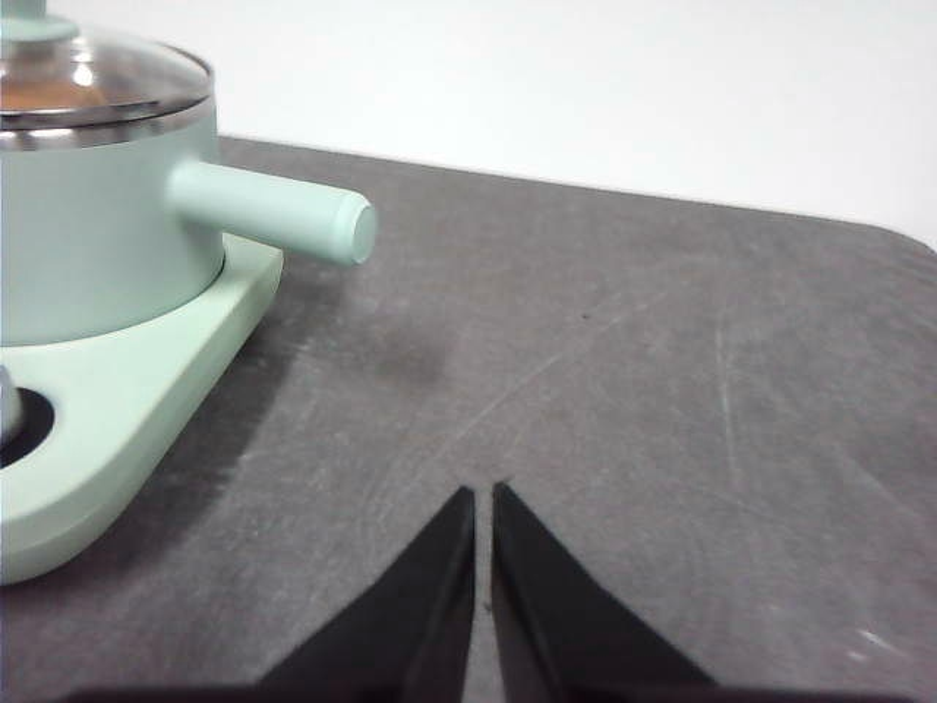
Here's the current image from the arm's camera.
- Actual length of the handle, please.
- 8.7 cm
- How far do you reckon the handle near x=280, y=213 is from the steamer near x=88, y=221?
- 7.1 cm
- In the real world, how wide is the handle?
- 2.7 cm
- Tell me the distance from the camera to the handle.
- 26.8 cm
